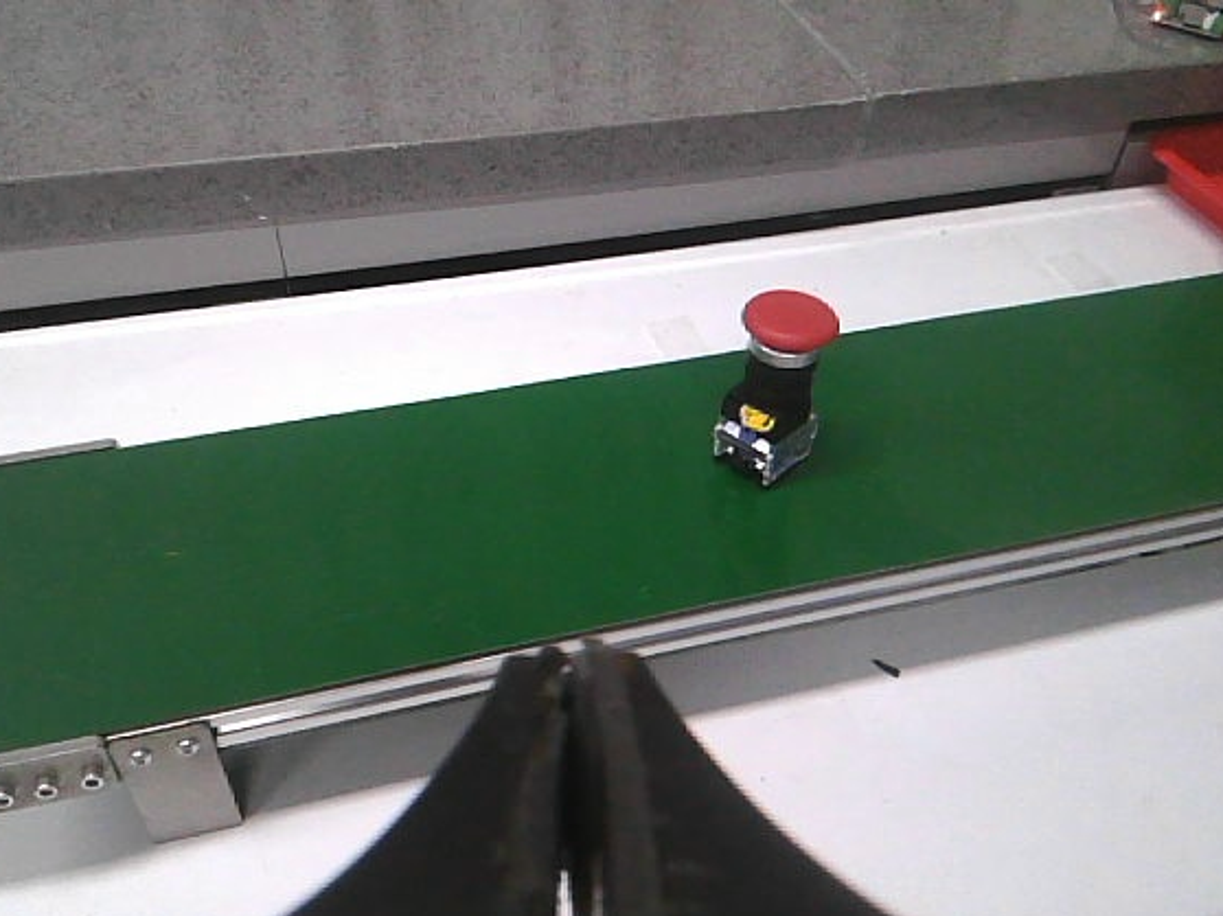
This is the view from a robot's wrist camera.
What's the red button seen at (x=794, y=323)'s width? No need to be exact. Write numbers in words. Four centimetres
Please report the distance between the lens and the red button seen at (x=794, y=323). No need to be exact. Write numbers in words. Forty-two centimetres
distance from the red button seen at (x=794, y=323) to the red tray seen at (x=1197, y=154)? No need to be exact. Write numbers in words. Fifty-three centimetres
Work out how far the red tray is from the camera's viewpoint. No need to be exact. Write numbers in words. Seventy-seven centimetres
